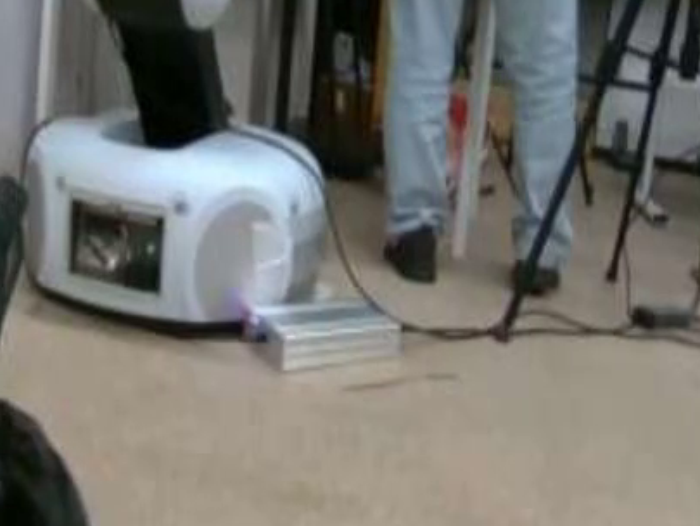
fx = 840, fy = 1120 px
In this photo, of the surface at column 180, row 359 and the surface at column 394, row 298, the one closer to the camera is the surface at column 180, row 359.
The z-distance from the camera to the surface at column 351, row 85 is 3.89 metres.
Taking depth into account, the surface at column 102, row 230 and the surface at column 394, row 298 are 0.65 metres apart.
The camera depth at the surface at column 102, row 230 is 1.40 metres.
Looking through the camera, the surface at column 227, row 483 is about 1.03 metres away.
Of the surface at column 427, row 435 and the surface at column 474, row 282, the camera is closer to the surface at column 427, row 435.
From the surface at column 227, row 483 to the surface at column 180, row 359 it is 0.35 metres.
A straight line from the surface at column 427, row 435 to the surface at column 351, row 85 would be 2.76 metres long.
